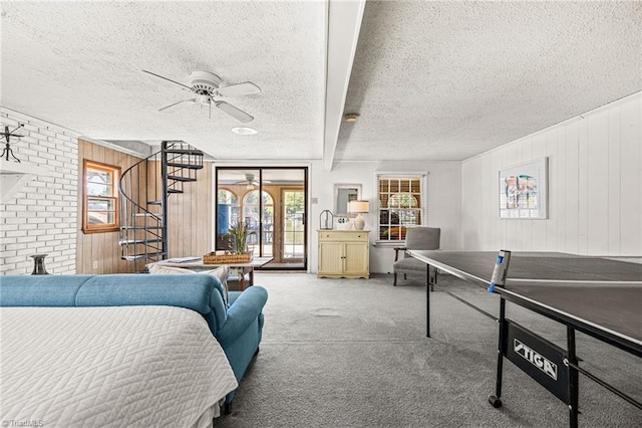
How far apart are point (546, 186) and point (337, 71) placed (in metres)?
3.18

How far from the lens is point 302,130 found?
376cm

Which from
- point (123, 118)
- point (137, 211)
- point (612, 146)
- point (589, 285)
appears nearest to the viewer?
point (589, 285)

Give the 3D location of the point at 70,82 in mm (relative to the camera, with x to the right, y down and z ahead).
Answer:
(-2076, -1086, 2457)

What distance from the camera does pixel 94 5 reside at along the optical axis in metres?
1.54

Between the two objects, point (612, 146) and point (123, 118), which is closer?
point (612, 146)

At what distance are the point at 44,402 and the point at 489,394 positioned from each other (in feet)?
7.17

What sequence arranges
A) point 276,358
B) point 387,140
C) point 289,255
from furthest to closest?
1. point 289,255
2. point 387,140
3. point 276,358

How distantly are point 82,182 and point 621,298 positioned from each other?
580cm

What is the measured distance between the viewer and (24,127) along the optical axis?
3.29m

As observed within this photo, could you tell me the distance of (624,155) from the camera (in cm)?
270

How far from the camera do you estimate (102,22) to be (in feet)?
5.47

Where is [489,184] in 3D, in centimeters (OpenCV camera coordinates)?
(275, -49, 486)

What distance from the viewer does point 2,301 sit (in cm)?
146

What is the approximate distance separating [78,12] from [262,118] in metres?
1.82

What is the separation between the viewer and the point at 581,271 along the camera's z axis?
71.1 inches

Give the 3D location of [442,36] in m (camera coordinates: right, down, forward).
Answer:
(0.71, -1.03, 1.73)

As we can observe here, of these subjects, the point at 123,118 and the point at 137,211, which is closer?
the point at 123,118

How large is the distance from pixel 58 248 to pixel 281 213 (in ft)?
12.6

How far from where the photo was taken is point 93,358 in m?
0.99

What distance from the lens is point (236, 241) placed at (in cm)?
392

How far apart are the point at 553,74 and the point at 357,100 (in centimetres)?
148

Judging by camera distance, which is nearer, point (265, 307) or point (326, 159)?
point (265, 307)
